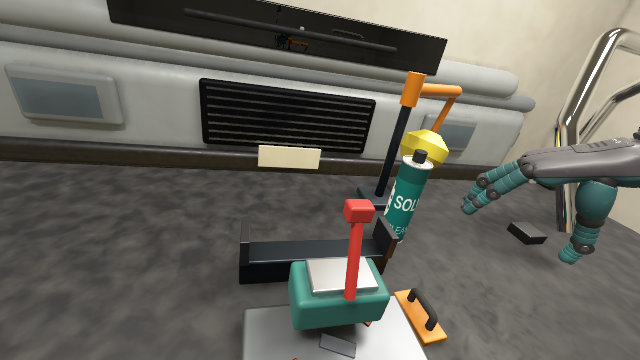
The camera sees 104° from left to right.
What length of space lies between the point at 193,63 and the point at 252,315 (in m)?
2.00

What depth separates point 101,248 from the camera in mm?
500

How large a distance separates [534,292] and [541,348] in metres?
0.16

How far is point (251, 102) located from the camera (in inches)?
77.87

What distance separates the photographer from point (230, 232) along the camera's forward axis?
595mm

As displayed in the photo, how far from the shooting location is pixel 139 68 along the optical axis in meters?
1.80

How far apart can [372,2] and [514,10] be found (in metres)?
1.37

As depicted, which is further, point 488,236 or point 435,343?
point 488,236

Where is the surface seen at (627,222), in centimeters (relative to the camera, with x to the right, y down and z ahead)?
(296.8, 41.0, 245.3)

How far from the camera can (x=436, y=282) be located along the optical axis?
22.11 inches

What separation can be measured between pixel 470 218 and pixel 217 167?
193.6 cm

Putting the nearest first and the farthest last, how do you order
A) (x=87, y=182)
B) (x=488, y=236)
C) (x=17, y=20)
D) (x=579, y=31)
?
(x=87, y=182) → (x=488, y=236) → (x=17, y=20) → (x=579, y=31)

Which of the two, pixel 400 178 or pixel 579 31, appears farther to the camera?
pixel 579 31

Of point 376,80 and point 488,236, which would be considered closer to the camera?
point 488,236

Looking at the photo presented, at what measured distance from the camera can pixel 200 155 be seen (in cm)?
209.1

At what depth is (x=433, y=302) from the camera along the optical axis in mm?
514

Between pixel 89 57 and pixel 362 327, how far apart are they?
236.4 centimetres

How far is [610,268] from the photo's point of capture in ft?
2.32

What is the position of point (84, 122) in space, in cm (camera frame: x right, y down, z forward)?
(-169.1, -41.3, 182.4)

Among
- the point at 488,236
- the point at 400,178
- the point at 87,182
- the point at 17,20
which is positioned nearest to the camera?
the point at 400,178

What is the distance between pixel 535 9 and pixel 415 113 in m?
1.43

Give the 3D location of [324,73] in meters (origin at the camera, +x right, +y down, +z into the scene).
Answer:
(0.037, -0.880, 2.098)

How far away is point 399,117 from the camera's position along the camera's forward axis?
2.254 feet
